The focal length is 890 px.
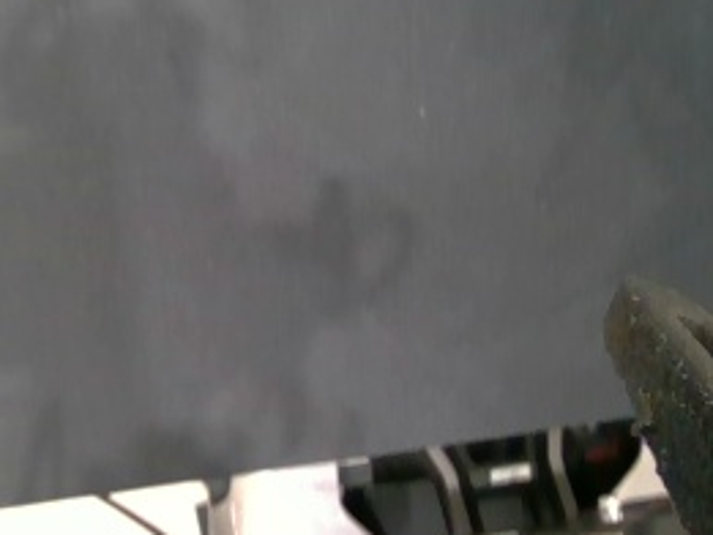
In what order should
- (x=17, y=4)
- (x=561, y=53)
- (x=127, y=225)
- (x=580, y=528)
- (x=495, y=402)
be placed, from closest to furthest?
(x=17, y=4) < (x=127, y=225) < (x=561, y=53) < (x=495, y=402) < (x=580, y=528)

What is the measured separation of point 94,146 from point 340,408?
12.6 cm

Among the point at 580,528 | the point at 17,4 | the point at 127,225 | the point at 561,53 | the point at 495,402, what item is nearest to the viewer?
the point at 17,4

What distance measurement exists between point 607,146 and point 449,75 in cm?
6.1

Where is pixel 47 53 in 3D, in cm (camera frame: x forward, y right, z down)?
(26.1, -9.3, -6.5)

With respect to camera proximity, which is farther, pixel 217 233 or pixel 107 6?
pixel 217 233

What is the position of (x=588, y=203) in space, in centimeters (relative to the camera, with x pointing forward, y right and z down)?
(32.3, 7.7, -2.1)

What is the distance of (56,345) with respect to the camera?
28.5 centimetres

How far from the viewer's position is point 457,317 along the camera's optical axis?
0.321m

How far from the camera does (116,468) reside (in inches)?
11.88

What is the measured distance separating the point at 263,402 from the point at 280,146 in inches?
3.52

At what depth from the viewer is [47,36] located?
260mm

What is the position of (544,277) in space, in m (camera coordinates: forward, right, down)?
(0.326, 0.063, 0.004)

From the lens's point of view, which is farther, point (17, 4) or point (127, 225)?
point (127, 225)

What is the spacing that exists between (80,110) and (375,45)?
9.4cm

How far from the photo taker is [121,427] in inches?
11.75

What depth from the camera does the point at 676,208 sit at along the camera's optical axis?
1.090 ft

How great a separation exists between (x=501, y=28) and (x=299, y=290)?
10.5cm

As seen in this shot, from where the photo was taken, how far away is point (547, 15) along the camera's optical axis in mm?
301

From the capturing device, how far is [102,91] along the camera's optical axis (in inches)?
10.57

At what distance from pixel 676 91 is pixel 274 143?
13.5 centimetres

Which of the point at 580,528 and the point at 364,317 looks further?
the point at 580,528

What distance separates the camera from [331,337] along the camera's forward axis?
311 millimetres
